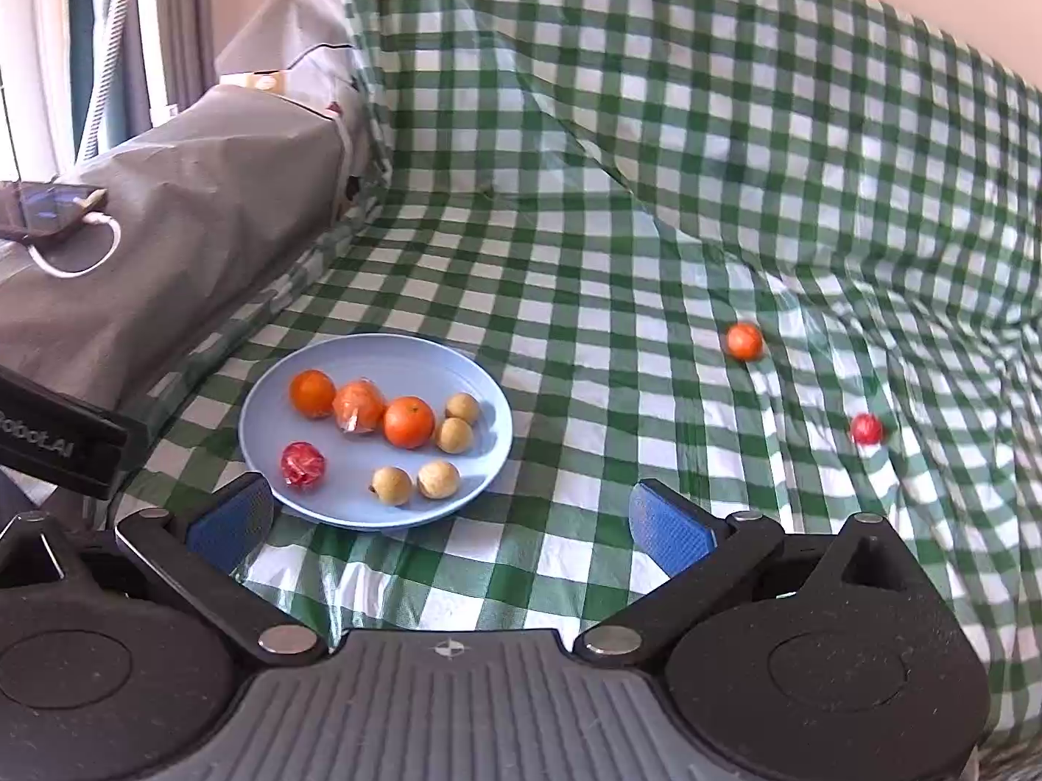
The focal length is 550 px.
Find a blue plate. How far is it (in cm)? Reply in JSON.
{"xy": [384, 358], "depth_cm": 46.2}
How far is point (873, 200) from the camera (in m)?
0.580
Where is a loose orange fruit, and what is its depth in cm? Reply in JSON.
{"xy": [743, 341], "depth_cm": 49.7}
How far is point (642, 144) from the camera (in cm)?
65.4
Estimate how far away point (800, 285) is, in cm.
61.5
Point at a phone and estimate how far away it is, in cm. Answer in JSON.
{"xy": [27, 211], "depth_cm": 32.4}
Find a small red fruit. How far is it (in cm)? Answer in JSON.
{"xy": [867, 428], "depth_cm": 40.1}
